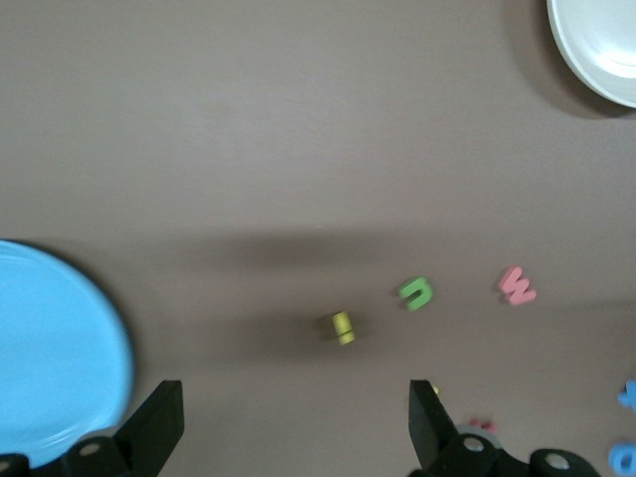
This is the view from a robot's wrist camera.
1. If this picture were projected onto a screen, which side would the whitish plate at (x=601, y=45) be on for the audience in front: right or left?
right
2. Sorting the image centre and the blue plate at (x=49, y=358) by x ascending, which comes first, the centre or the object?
the object
